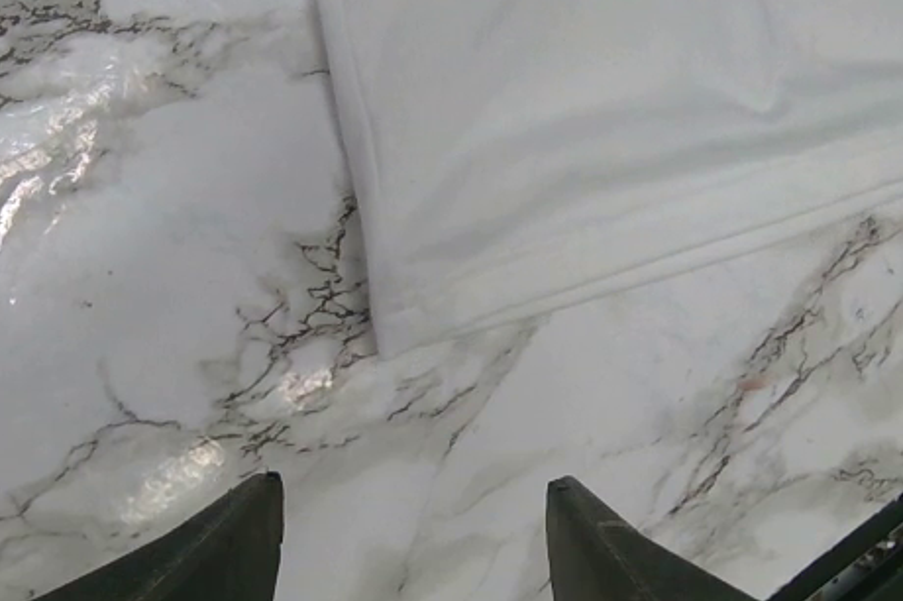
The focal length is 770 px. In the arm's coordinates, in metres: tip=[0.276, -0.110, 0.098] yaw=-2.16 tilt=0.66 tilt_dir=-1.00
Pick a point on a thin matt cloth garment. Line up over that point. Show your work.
Thin matt cloth garment: pixel (589, 107)
Going straight down, the gripper lands at: (338, 385)
Gap right in the picture ≈ 0.075 m
Gap up in the picture ≈ 0.078 m
Picture right, in the arm's axes = (cos(yaw), sin(yaw)) = (cos(-2.16), sin(-2.16)) = (-0.556, -0.831)
Picture up, in the arm's axes = (-sin(yaw), cos(yaw)) = (0.831, -0.556)
Move = gap right × picture right + gap up × picture up = 0.075 × (-0.556, -0.831) + 0.078 × (0.831, -0.556) = (0.023, -0.106) m
Goal = tip + move = (0.276, -0.110) + (0.023, -0.106) = (0.299, -0.216) m
Length of the move = √(0.023² + (-0.106)²) = 0.108 m
Lined up before moving (within 0.02 m)? 0.108 ≥ 0.02, so no
